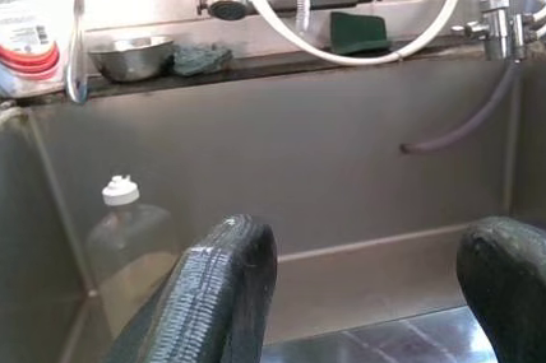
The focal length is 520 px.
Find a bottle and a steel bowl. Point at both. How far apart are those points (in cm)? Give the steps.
Bottle: pixel (132, 247), depth ≈ 45.2 cm
Steel bowl: pixel (132, 60), depth ≈ 48.6 cm
Offset across the image ≈ 17.4 cm
Depth offset = 48.6 - 45.2 = 3.4 cm
Total distance = sqrt(offset across the image^2 + depth offset^2) = sqrt(17.4^2 + 3.4^2) = 17.7 cm
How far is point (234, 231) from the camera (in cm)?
8.7
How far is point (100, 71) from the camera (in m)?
0.496
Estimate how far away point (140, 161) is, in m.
0.522
